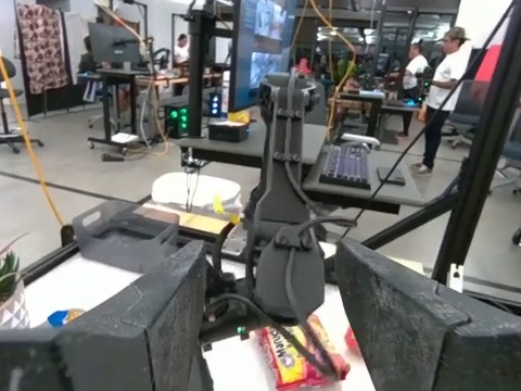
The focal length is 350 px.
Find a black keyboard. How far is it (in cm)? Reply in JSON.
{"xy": [345, 167], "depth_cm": 119.4}
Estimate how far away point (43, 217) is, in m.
2.701
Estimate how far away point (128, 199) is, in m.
3.041
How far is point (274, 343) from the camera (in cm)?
50.9
